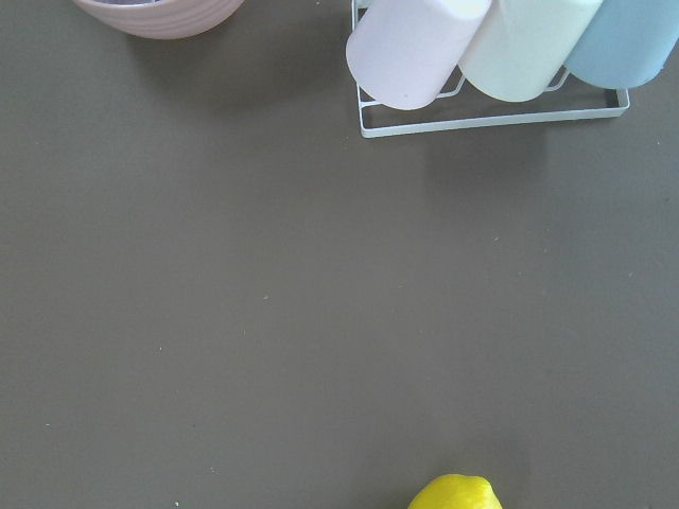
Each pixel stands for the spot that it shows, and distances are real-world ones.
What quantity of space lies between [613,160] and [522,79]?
150 mm

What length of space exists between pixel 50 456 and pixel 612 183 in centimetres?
51.2

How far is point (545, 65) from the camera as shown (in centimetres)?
31.9

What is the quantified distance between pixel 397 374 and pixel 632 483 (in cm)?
19.2

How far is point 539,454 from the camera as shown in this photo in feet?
1.23

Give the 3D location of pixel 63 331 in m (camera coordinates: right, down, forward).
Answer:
(-0.232, 0.062, 0.413)

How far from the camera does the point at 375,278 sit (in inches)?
16.10

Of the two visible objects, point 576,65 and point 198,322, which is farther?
point 198,322

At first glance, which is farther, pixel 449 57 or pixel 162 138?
pixel 162 138

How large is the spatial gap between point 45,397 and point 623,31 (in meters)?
0.50

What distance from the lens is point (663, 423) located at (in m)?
0.38

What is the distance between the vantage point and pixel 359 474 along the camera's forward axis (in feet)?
1.25

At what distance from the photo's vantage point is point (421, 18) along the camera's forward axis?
0.942 ft

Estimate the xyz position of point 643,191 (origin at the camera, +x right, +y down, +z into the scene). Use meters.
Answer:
(0.254, -0.055, 0.413)

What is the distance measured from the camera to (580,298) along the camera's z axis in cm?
39.8

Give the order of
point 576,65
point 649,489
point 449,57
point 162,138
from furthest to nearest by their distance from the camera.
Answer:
point 162,138 → point 649,489 → point 576,65 → point 449,57

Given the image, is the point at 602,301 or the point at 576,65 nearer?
the point at 576,65

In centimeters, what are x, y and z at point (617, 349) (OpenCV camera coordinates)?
(21.9, 7.3, 38.8)

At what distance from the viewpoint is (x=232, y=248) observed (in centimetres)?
42.0

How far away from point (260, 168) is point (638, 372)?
0.35 m

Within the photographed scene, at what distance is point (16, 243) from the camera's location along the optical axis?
1.411 feet

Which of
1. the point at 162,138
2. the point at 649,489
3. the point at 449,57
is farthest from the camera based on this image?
the point at 162,138

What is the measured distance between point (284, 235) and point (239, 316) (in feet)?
0.25
